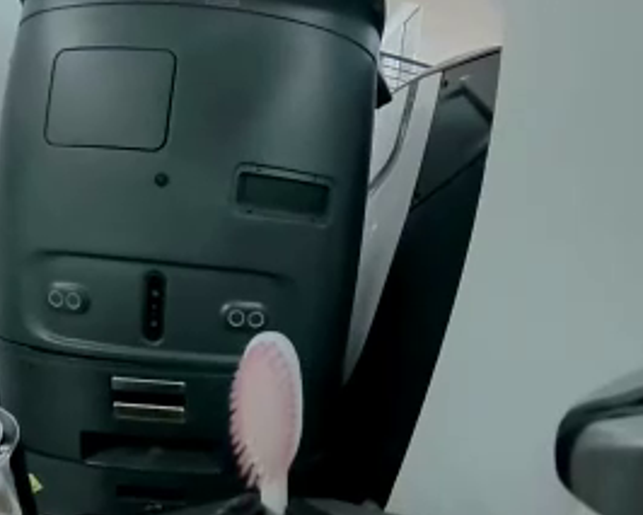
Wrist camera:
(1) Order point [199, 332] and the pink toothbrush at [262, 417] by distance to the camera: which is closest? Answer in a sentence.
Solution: From the camera's viewpoint, the closer of point [199, 332] and the pink toothbrush at [262, 417] is the pink toothbrush at [262, 417].
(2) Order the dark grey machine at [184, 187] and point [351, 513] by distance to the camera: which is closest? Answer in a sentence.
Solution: From the camera's viewpoint, the closer of the dark grey machine at [184, 187] and point [351, 513] is point [351, 513].
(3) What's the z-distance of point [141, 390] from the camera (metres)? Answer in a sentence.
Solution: Point [141, 390] is at a depth of 0.414 m.
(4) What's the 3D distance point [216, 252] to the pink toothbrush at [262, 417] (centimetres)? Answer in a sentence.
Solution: Measured point to point, point [216, 252] and the pink toothbrush at [262, 417] are 36.4 cm apart.
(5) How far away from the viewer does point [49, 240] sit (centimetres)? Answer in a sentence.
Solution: Seen from the camera, point [49, 240] lies at a depth of 37.4 cm.
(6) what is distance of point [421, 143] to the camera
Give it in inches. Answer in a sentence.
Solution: In camera coordinates, point [421, 143] has a depth of 29.3 in.
